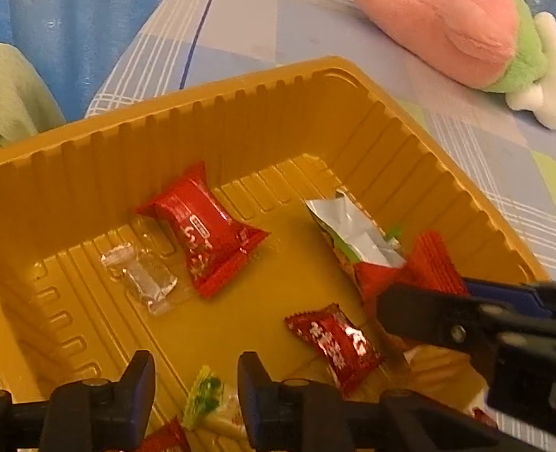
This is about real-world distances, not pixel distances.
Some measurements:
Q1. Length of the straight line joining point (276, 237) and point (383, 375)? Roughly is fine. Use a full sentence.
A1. The vector from point (276, 237) to point (383, 375) has a length of 105 millimeters.

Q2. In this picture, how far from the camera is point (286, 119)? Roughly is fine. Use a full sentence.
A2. The distance from the camera to point (286, 119) is 304 millimeters.

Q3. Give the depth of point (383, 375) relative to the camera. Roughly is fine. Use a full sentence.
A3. The distance from the camera to point (383, 375) is 250 millimeters.

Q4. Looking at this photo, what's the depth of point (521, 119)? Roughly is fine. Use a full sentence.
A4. Point (521, 119) sits 508 millimeters from the camera.

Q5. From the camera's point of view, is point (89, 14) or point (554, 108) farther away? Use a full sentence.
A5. Between point (554, 108) and point (89, 14), the more distant from the lens is point (89, 14).

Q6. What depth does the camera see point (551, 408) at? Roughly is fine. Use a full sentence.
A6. The camera's distance to point (551, 408) comes out to 93 millimeters.

